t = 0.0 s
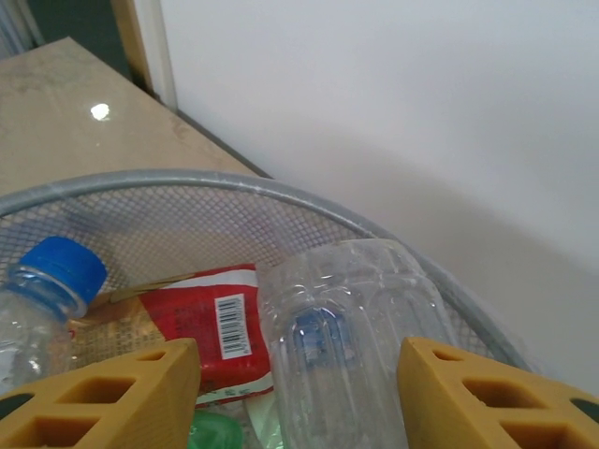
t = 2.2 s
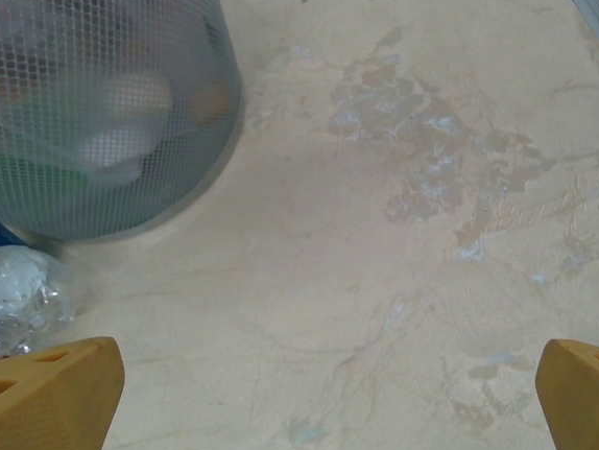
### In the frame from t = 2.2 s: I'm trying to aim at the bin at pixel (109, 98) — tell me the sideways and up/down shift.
left by 10.1 centimeters and up by 3.4 centimeters

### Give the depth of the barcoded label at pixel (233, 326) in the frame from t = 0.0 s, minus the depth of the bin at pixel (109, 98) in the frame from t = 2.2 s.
-2.9 centimeters

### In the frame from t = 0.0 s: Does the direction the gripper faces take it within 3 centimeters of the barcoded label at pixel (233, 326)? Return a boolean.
false

